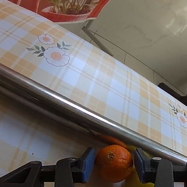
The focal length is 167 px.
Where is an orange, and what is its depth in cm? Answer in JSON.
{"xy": [114, 163], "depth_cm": 14.7}
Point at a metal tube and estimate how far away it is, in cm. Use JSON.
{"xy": [50, 91], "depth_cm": 15.2}
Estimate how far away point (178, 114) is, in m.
0.329
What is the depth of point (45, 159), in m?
0.145
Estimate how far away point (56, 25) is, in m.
0.259
